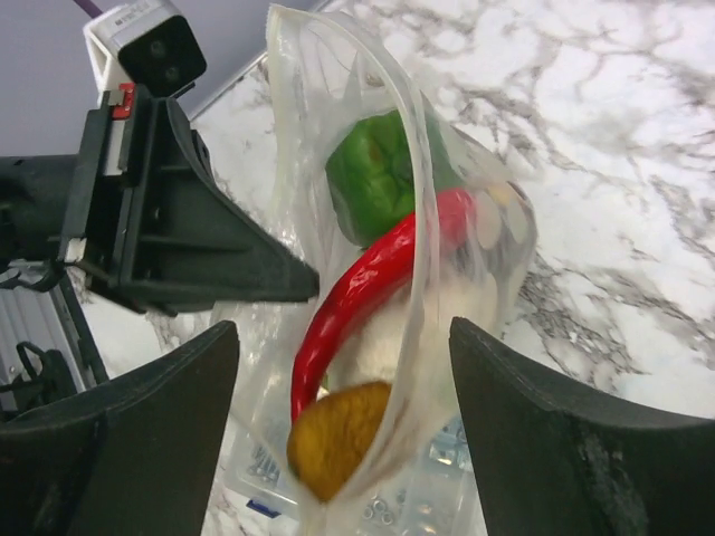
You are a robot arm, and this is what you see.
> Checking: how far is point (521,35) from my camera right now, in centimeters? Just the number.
43.9
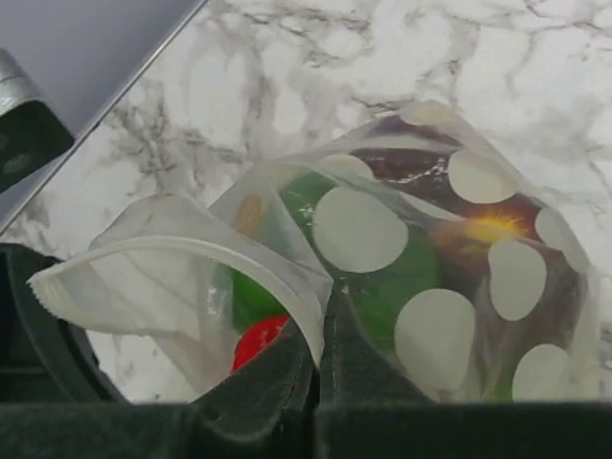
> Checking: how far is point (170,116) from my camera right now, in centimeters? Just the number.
51.5
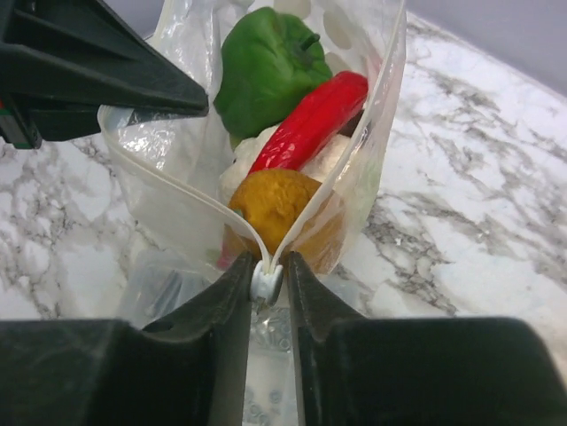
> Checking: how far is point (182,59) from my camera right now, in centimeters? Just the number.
19.5
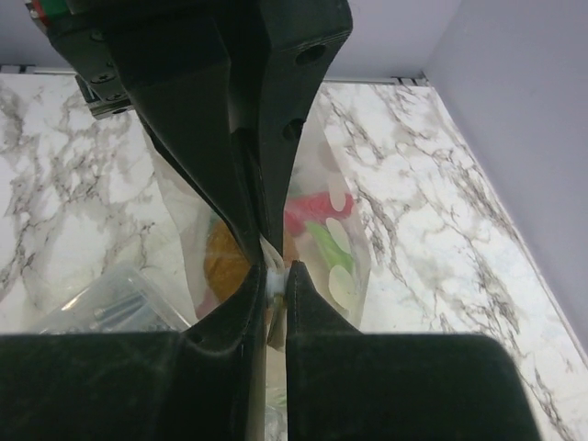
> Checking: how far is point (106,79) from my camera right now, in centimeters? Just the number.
9.0
